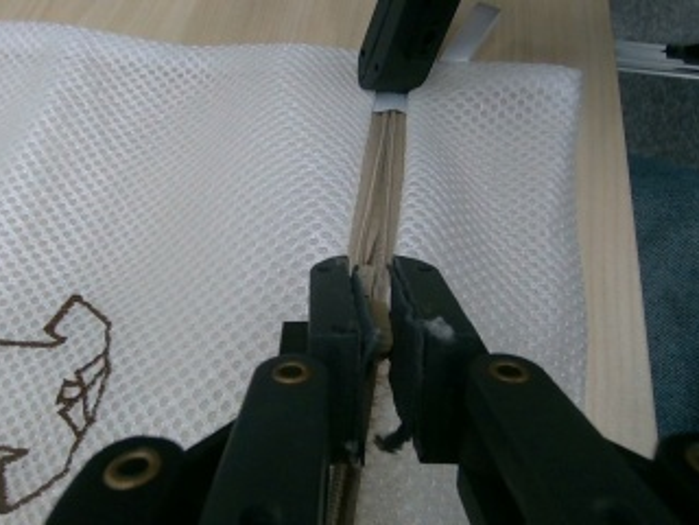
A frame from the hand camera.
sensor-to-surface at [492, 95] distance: 7.3 inches
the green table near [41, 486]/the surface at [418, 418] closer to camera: can't see any green table
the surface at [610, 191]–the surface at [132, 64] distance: 7.8 inches
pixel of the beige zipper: [378, 197]
